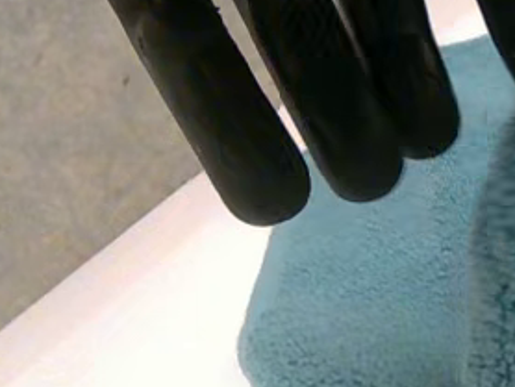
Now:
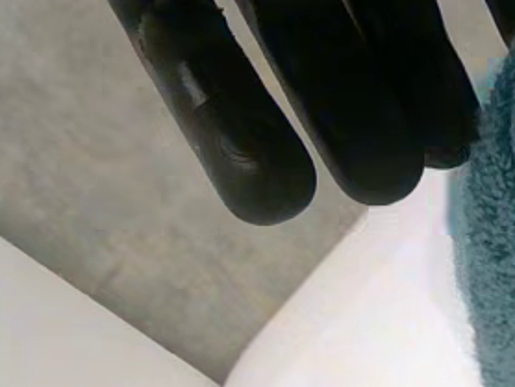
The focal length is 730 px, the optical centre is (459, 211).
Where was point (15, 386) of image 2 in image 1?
out of view
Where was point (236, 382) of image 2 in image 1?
out of view
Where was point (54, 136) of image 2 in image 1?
out of view
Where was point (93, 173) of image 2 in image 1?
out of view
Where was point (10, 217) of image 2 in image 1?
out of view
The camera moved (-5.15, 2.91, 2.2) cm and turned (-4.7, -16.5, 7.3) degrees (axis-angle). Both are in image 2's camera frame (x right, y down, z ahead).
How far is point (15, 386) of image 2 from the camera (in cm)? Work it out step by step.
In image 1: out of view, so can't triangulate
Estimated depth ≈ 46.5 cm
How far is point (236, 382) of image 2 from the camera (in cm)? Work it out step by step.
In image 1: out of view, so can't triangulate
Estimated depth ≈ 62.6 cm
